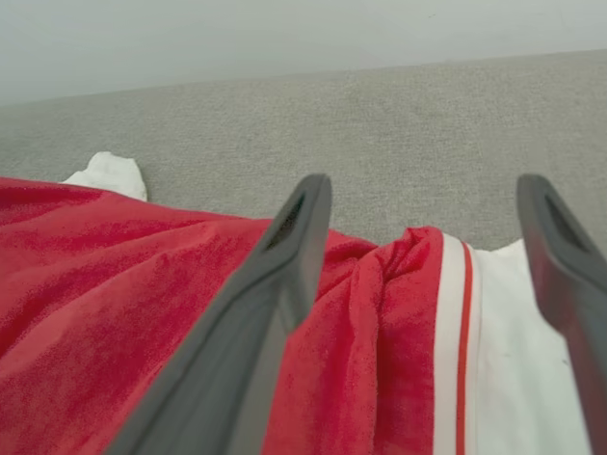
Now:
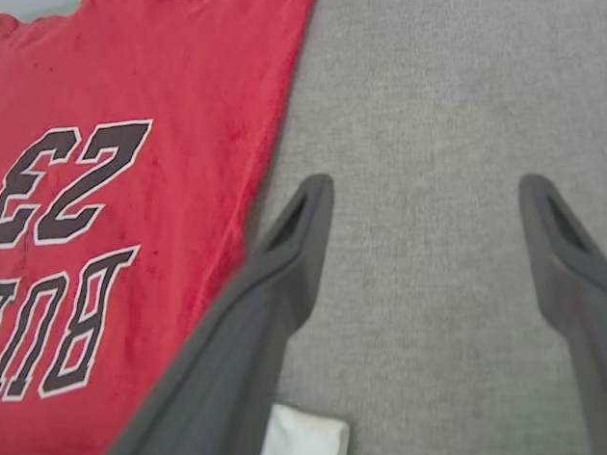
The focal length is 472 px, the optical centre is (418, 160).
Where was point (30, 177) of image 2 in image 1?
hidden
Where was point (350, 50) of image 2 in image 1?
[381, 155]
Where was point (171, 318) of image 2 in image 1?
hidden
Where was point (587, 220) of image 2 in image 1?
hidden
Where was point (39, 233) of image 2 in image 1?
hidden
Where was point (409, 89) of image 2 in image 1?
[435, 188]
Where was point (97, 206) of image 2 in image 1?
hidden
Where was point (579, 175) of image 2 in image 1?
hidden
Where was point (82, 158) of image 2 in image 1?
hidden
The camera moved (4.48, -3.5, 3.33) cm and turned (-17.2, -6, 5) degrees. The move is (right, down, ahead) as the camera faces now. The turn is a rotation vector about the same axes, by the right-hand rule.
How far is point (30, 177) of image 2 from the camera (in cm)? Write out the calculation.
Match in image 1: hidden, so can't triangulate
Estimated depth ~ 28.8 cm
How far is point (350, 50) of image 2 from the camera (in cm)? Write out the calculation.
Match in image 1: (381, 155)
Lens distortion: small
Without the rotation = (381, 155) rotated by (17.2, 6, -5) degrees = (423, 10)
Shift in x = 423 - 350 = 73 px
Pixels from centre = 423 - 418 = 5 px
Depth = (focal length * move right - pixels from centre * move ahead) / shift = (472 * 4.48 - 5 * 3.33) / 73 = (2114.56 - 16.65) / 73 = 2097.91 / 73 = 28.7 cm
